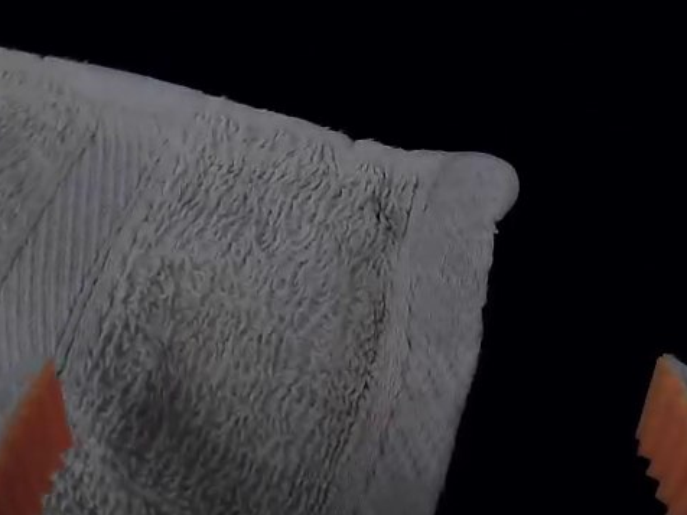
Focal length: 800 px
Work out whether the spot at pixel (46,119) or the spot at pixel (468,235) is the more distant one.
the spot at pixel (46,119)
the depth at the spot at pixel (204,432)?
approximately 12.6 cm
What's the depth of the spot at pixel (335,196) in this frame?
approximately 13.4 cm
What depth does the camera see the spot at pixel (134,469) at?
approximately 12.4 cm
If you measured straight from the spot at pixel (134,469) to the spot at pixel (46,119) with a ruler, what would you get?
approximately 7.2 cm
